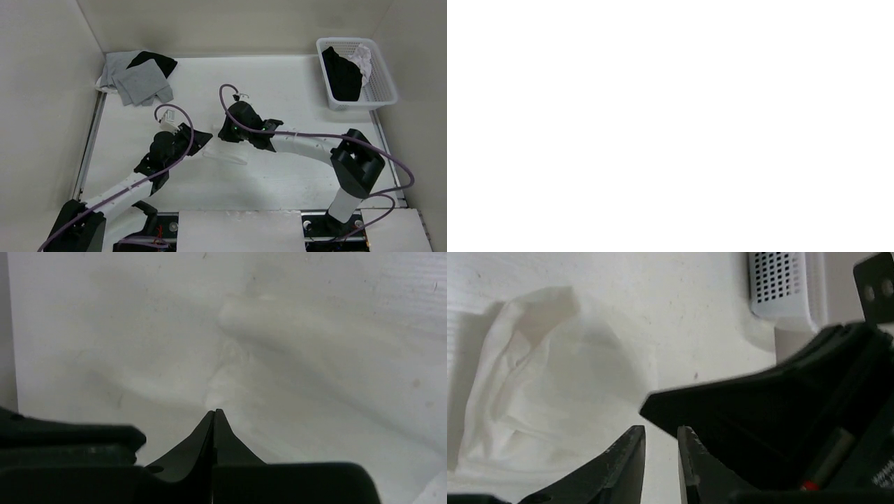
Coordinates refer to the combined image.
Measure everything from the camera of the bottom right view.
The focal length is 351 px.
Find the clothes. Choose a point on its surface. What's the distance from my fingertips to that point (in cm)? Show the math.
Where the fingertips would meet: at (659, 434), depth ≈ 14.9 cm
Clothes: at (543, 390), depth ≈ 24.8 cm
Ahead = object depth − fingertip depth = 24.8 − 14.9 = 9.9 cm
Right of the fingertips ≈ -8.6 cm
Down from the fingertips ≈ -2.0 cm
Distance = √(ahead² + right² + down²) = √(9.9² + (-8.6)² + (-2.0)²) = 13.3 cm
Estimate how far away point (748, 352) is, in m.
0.613
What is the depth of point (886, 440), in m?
0.163
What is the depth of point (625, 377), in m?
0.326
